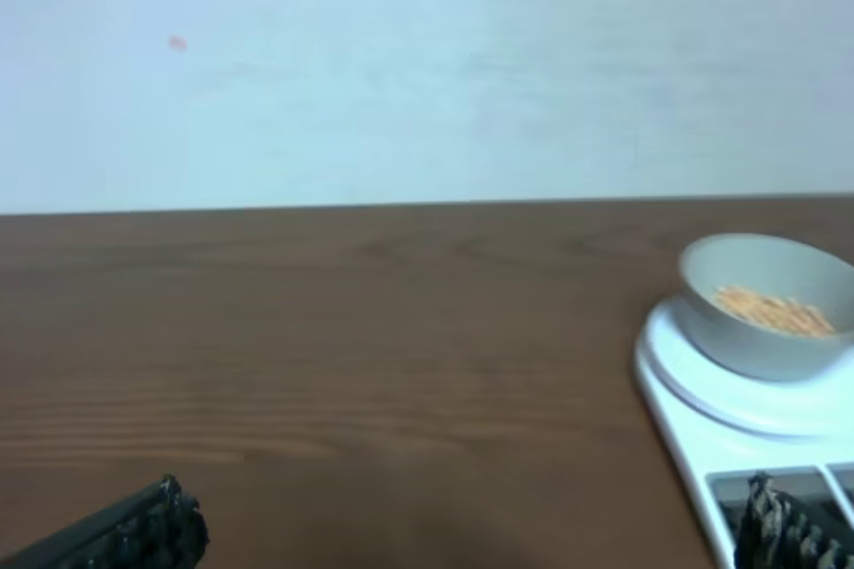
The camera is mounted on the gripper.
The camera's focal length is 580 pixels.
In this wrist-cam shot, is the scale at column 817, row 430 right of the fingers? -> yep
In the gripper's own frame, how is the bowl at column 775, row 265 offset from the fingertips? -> right by 8.4 in; down by 2.9 in; forward by 12.3 in
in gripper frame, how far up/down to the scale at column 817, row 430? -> down by 5.3 in
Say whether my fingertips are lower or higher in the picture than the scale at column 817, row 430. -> lower
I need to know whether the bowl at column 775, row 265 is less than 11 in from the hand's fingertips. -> nope
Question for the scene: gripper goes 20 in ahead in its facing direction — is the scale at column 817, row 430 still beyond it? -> nope
